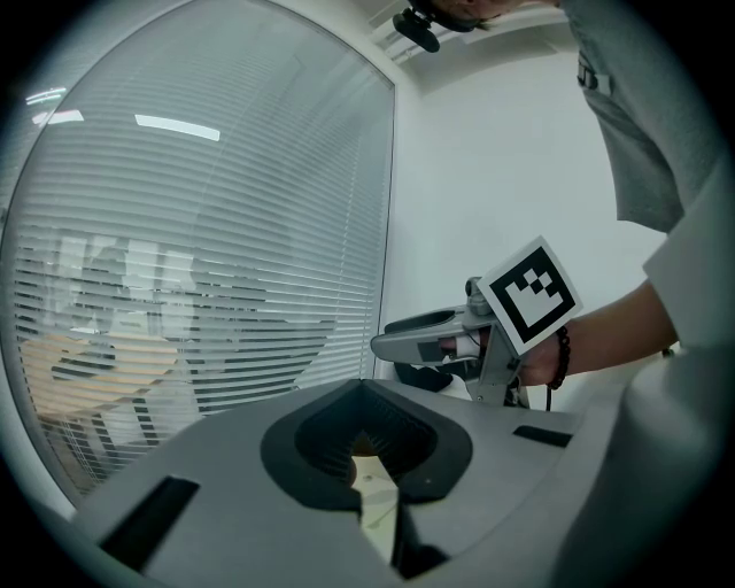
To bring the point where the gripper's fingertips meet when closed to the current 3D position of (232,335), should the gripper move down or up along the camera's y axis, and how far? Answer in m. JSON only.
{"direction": "down", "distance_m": 0.039}

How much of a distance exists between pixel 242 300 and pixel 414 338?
1.215 ft

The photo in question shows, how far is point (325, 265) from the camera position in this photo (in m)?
0.498

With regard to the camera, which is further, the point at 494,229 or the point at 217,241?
the point at 494,229

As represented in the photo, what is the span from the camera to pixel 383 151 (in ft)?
2.155

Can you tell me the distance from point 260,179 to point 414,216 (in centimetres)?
59.9

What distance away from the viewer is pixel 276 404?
0.220 feet

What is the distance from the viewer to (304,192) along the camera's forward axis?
16.95 inches

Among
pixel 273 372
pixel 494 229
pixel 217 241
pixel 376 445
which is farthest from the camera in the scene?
pixel 494 229

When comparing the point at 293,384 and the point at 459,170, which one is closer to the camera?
the point at 293,384

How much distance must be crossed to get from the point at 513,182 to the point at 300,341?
3.371 feet

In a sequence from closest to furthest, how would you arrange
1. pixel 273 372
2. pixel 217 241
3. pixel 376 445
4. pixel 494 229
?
pixel 376 445, pixel 217 241, pixel 273 372, pixel 494 229

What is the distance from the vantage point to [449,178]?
25.84 inches

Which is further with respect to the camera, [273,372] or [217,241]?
[273,372]

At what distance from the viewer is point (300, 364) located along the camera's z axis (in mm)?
456

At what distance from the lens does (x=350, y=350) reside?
1.966 feet

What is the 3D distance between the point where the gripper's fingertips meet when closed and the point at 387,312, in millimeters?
631

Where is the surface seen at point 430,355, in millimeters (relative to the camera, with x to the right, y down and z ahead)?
(60, 59, 156)

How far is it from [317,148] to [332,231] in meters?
0.277

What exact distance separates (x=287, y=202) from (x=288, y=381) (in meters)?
0.483

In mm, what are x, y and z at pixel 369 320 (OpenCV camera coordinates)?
(5, 104, 658)

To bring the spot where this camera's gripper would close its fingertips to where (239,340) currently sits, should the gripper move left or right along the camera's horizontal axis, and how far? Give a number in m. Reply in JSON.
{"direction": "left", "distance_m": 0.297}

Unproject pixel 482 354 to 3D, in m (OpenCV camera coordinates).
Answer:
(0.102, 0.054, 0.133)

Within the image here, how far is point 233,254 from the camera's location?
0.318 meters

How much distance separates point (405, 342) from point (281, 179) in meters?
0.485

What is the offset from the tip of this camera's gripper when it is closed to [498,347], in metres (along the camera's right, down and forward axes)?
(0.099, -0.010, 0.008)

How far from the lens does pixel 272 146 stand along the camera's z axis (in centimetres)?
34.2
